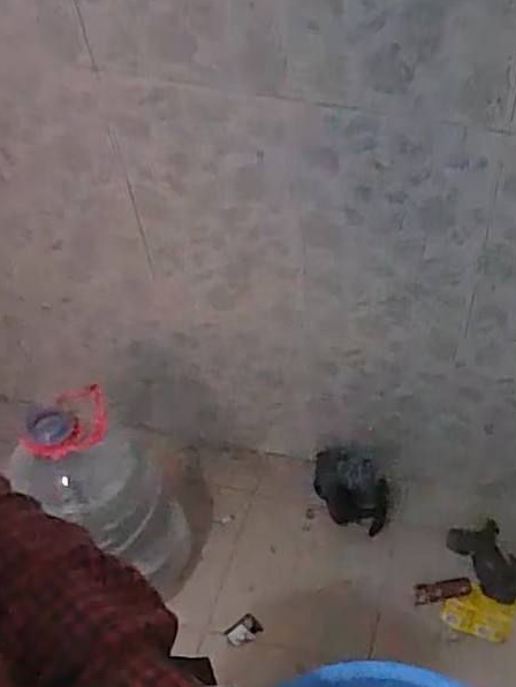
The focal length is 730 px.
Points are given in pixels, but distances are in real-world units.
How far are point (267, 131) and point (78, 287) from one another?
0.482m

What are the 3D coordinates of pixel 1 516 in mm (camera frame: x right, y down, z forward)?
(-117, 83, 349)

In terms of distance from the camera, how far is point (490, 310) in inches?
40.49

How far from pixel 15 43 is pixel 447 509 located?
0.974m

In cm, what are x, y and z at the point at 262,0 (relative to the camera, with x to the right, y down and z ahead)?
(1.2, -33.9, 84.3)

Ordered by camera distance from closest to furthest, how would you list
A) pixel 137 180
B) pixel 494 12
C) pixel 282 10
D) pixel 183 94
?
pixel 494 12
pixel 282 10
pixel 183 94
pixel 137 180

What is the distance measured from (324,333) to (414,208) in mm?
290

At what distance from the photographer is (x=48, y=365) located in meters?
1.444

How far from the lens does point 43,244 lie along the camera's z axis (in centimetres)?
125.1

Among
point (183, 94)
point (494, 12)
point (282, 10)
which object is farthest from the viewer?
point (183, 94)

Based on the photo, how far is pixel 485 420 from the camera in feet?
3.897

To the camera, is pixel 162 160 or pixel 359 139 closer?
pixel 359 139

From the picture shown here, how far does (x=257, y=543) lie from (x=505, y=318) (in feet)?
2.111

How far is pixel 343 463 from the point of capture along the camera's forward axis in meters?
1.304

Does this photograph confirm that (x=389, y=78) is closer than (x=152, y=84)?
Yes

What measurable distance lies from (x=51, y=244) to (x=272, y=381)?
0.405m

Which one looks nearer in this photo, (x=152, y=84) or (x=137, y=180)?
(x=152, y=84)

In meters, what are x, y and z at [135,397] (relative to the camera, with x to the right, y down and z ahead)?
(-0.226, 0.114, 1.436)

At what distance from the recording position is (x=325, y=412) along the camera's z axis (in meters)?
1.310

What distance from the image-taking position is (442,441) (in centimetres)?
125.7

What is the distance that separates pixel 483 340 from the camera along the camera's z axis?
1071 mm

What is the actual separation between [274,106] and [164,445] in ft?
2.492

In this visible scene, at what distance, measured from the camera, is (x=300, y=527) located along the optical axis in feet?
4.429
